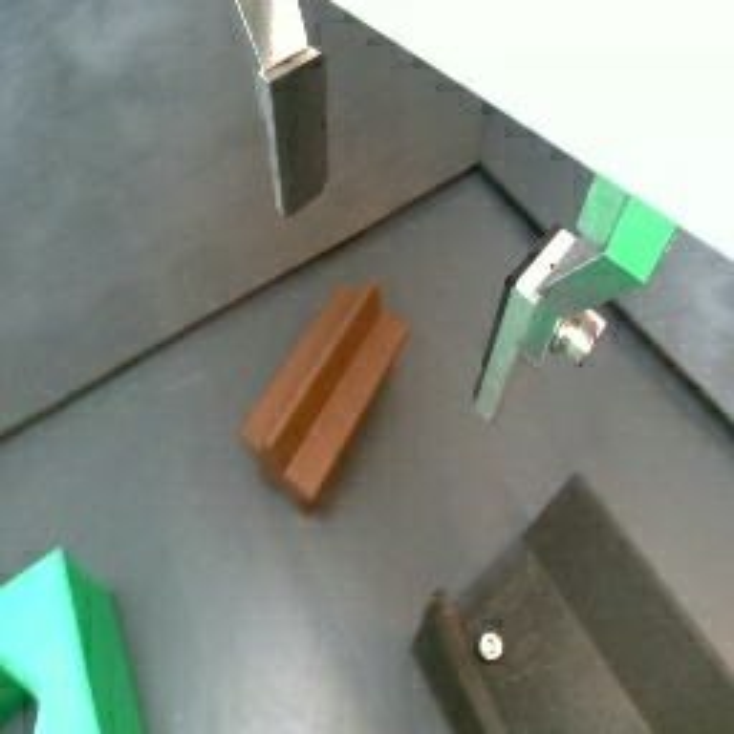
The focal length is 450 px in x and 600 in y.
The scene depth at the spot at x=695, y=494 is 0.266 m.
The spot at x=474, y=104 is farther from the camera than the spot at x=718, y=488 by 0.112 m.
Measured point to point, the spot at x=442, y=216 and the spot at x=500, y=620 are 0.239 m apart.
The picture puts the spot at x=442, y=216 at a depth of 0.372 m.
